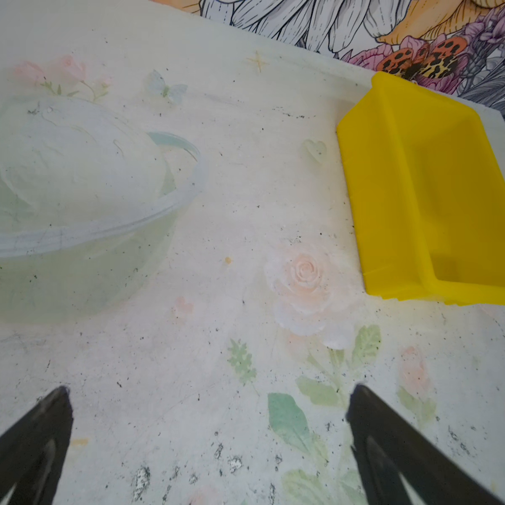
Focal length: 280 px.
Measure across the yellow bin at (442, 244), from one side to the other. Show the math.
Real size ~ 18.6 cm
Edge pixels: (351, 207), (503, 179)
Size in the image = sqrt((503 - 351)**2 + (207 - 179)**2) = 155 px
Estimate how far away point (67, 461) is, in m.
0.18
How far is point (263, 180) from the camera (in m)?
0.31
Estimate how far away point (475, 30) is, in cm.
44.6
